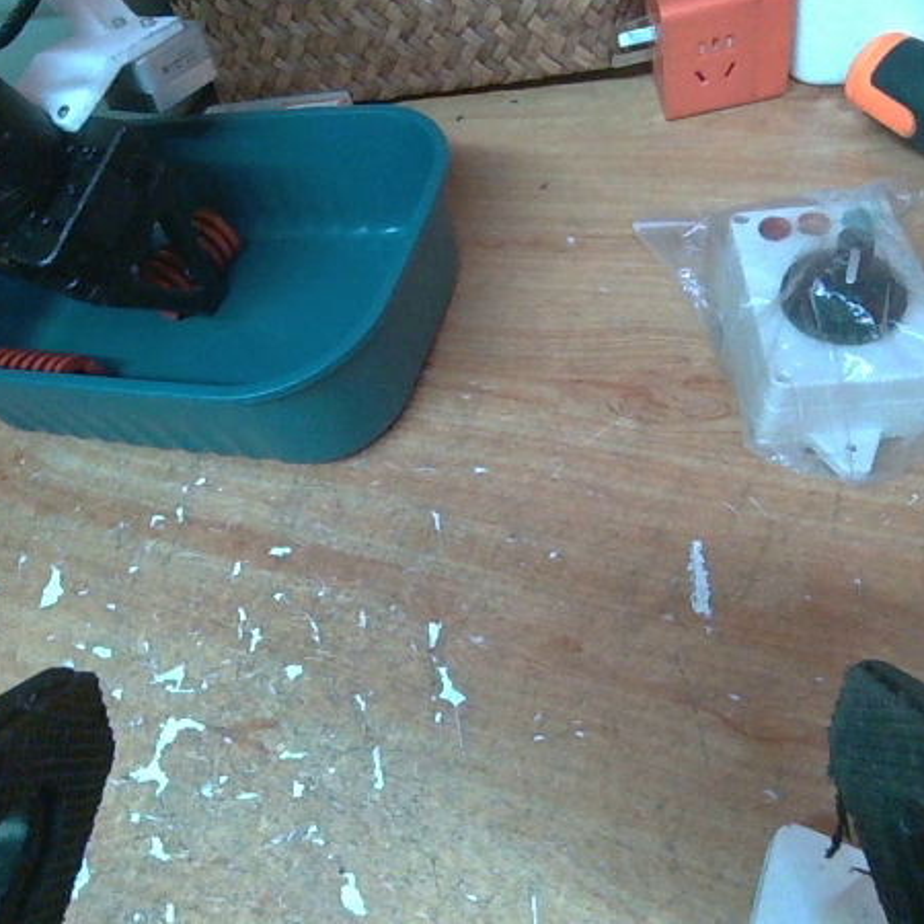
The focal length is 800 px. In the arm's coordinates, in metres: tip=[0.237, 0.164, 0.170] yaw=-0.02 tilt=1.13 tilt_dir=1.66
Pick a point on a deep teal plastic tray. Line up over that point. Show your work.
Deep teal plastic tray: at (348, 360)
Where the gripper would land: (600, 889)
Gap right in the picture ≈ -0.065 m
Gap up in the picture ≈ 0.151 m
Picture right, in the arm's axes = (cos(yaw), sin(yaw)) = (cos(-0.02), sin(-0.02)) = (1.000, -0.020)
Picture up, in the arm's axes = (-sin(yaw), cos(yaw)) = (0.020, 1.000)
Move = gap right × picture right + gap up × picture up = -0.065 × (1.000, -0.020) + 0.151 × (0.020, 1.000) = (-0.062, 0.152) m
New position = tip + move = (0.237, 0.164) + (-0.062, 0.152) = (0.175, 0.316) m
Length of the move = √((-0.062)² + 0.152²) = 0.164 m
Lined up to begin with (within 0.02 m)? 0.164 ≥ 0.02, so no
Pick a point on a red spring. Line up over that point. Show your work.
Red spring: at (165, 267)
Where the gripper would land: (600, 889)
Gap right in the picture ≈ -0.177 m
Gap up in the picture ≈ 0.256 m
Picture right, in the arm's axes = (cos(yaw), sin(yaw)) = (cos(-0.02), sin(-0.02)) = (1.000, -0.020)
Picture up, in the arm's axes = (-sin(yaw), cos(yaw)) = (0.020, 1.000)
Move = gap right × picture right + gap up × picture up = -0.177 × (1.000, -0.020) + 0.256 × (0.020, 1.000) = (-0.172, 0.260) m
New position = tip + move = (0.237, 0.164) + (-0.172, 0.260) = (0.065, 0.424) m
Length of the move = √((-0.172)² + 0.260²) = 0.312 m
Lined up to begin with (within 0.02 m)? 0.312 ≥ 0.02, so no
